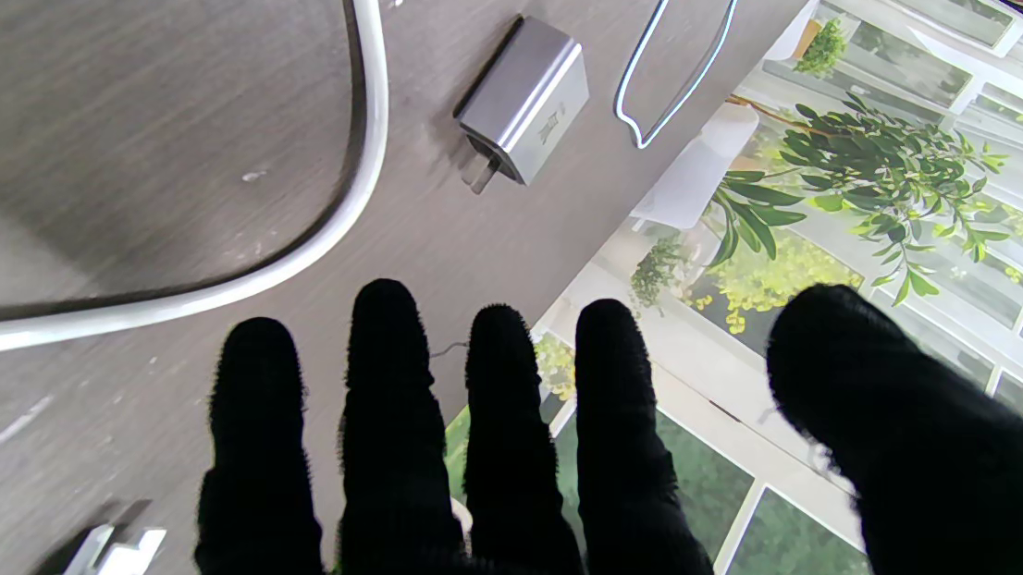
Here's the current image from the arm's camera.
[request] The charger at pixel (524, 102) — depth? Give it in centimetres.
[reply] 20.5cm.
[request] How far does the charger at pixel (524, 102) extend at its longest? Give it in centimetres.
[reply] 8.2cm.
